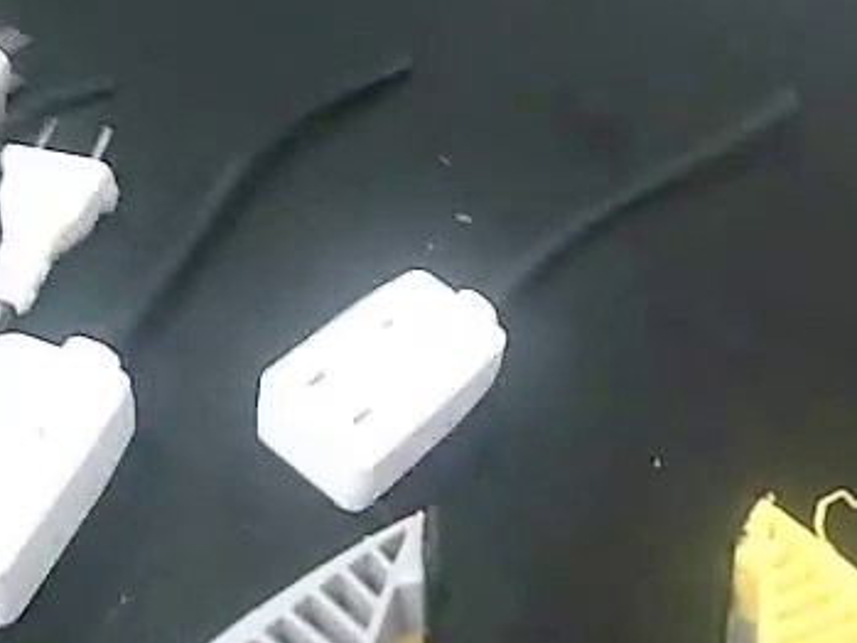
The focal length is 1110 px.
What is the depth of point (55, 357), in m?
0.212
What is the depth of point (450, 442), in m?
0.241
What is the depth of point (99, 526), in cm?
21.4
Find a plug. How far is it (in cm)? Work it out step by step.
Pixel: (386, 379)
Edges: (289, 463), (475, 293)
Span in the image = √((475 − 289)² + (463 − 293)²) = 252 px
Physical span ≈ 5.4 cm
Depth = focal length × physical span ÷ span in the image = 1110 × 5.4 ÷ 252 = 23.8 cm
